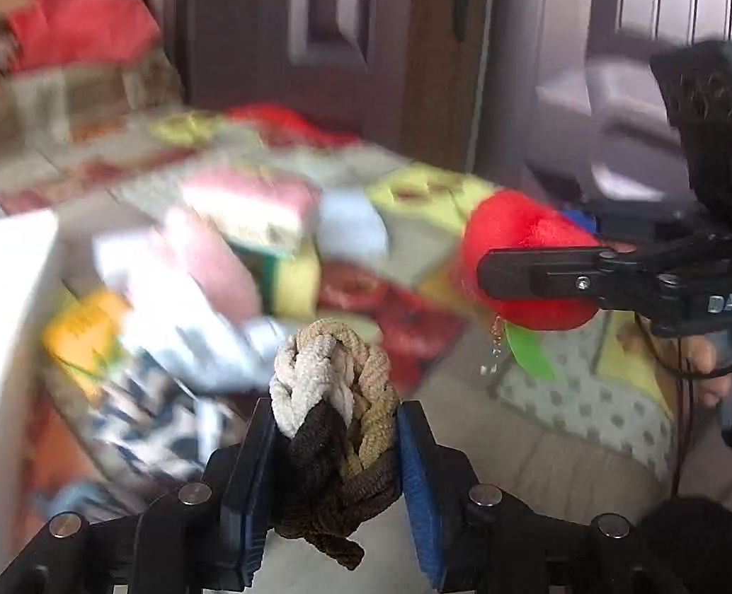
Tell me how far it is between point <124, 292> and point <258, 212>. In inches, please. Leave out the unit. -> 3.6
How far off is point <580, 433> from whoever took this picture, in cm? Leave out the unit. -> 20.3
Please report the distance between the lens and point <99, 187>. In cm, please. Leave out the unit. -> 40.7
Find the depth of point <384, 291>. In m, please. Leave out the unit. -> 0.290
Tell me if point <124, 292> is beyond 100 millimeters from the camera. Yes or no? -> yes
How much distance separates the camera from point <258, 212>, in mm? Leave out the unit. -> 218
